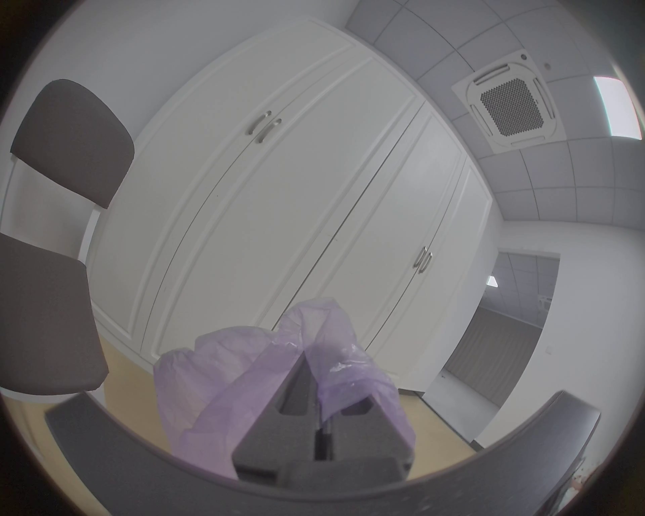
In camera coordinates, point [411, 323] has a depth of 0.74 metres.
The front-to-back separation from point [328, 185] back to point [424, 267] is 0.16 metres.
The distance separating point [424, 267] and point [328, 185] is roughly 0.54 metres.
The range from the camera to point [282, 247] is 0.53 metres.
